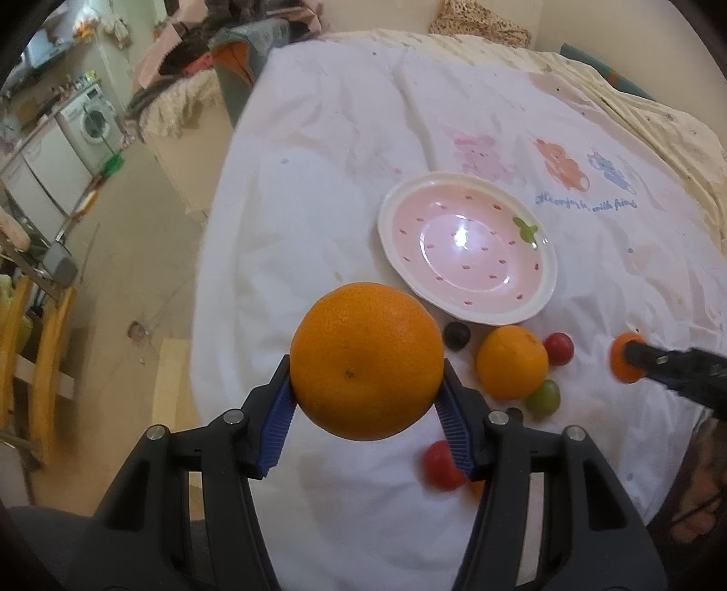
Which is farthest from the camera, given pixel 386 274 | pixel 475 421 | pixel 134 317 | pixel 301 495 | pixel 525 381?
pixel 134 317

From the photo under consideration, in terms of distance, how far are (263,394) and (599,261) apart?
1.275 feet

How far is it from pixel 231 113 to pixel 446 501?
0.611m

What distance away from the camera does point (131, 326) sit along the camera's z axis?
748 mm

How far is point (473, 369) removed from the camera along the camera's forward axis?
213 millimetres

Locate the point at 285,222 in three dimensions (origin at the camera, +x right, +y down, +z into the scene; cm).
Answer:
(-7.9, -6.9, 26.3)

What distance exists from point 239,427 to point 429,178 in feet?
1.030

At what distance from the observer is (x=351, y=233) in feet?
0.892

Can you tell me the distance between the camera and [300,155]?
1.052ft

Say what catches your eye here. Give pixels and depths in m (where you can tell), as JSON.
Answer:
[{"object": "washing machine", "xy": [92, 121]}, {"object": "wrinkled white cloth", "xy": [317, 218], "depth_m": 0.273}, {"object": "pink strawberry-print plate", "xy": [468, 247], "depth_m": 0.287}, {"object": "green grape", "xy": [543, 397], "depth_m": 0.185}, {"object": "dark grape", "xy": [455, 335], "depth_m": 0.218}, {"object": "sofa", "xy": [245, 54]}]

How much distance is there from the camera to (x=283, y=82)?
1.138 ft

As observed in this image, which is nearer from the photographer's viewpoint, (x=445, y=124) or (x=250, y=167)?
(x=250, y=167)

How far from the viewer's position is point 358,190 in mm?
312

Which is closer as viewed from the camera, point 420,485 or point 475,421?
point 475,421

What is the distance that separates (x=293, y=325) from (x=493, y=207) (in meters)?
0.266

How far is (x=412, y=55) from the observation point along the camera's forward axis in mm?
581

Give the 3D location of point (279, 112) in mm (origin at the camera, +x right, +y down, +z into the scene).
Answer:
(-127, -264, 337)

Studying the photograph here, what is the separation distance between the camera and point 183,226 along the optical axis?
0.964 meters
